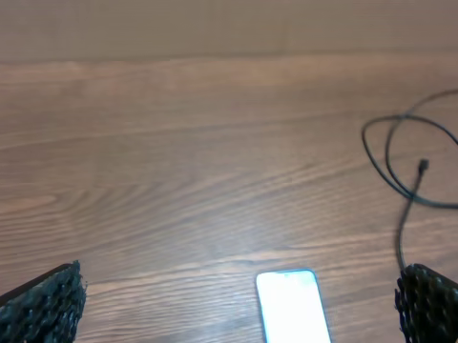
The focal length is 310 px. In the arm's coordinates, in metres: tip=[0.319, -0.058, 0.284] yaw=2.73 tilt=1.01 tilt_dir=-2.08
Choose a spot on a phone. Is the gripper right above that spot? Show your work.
Phone: pixel (293, 314)
Where the gripper would land: (190, 338)
Error right in the image ≈ 0.118 m
Error up in the image ≈ 0.027 m
Image right, in the arm's axes = (cos(yaw), sin(yaw)) = (cos(2.73), sin(2.73)) = (-0.916, 0.400)
Image up, in the arm's axes = (-sin(yaw), cos(yaw)) = (-0.400, -0.916)
Move = error right × image right + error up × image up = 0.118 × (-0.916, 0.400) + 0.027 × (-0.400, -0.916) = (-0.119, 0.022) m
New position = tip + move = (0.319, -0.058) + (-0.119, 0.022) = (0.200, -0.036) m
Length of the move = √((-0.119)² + 0.022²) = 0.121 m
Lined up (within 0.02 m)? 0.121 ≥ 0.02, so no
